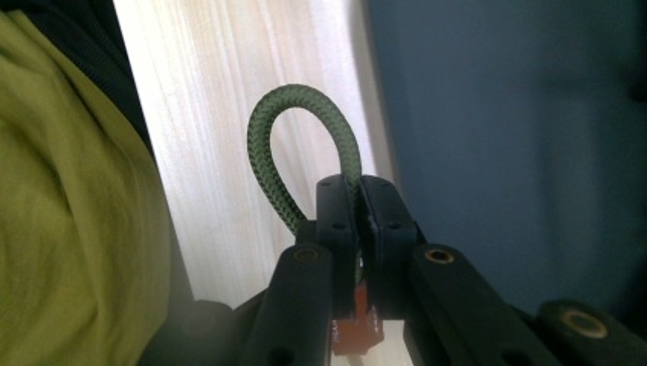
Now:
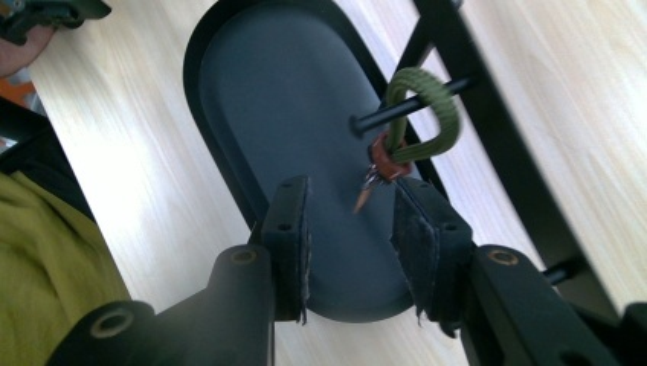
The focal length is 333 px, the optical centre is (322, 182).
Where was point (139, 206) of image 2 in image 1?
[222, 122]
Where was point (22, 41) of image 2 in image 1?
out of view
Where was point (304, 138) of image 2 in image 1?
[506, 88]
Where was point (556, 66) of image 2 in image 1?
out of view
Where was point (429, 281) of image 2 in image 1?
on the gripper
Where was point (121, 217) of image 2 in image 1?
[190, 131]
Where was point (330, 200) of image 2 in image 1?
[509, 191]
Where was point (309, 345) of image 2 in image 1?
out of view
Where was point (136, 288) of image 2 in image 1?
[193, 239]
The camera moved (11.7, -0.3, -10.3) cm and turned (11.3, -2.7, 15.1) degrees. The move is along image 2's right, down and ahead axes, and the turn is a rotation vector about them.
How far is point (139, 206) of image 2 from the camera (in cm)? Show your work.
Match in image 1: (222, 122)
Lens distortion: small
Corrected for the turn = (222, 122) rotated by (-11.3, 2.7, -15.1) degrees = (236, 213)
Disparity in x = 236 - 139 = 97 px
Pixels from centre = 236 - 322 = -86 px
Depth = (focal length * move right - pixels from centre * move ahead) / disparity = (333 * 11.7 - (-86) * (-10.3)) / 97 = (3896.1 - 885.8) / 97 = 3010.3 / 97 = 31.0 cm
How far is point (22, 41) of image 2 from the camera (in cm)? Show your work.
Match in image 1: out of view, so can't triangulate
Estimated depth: about 22.0 cm
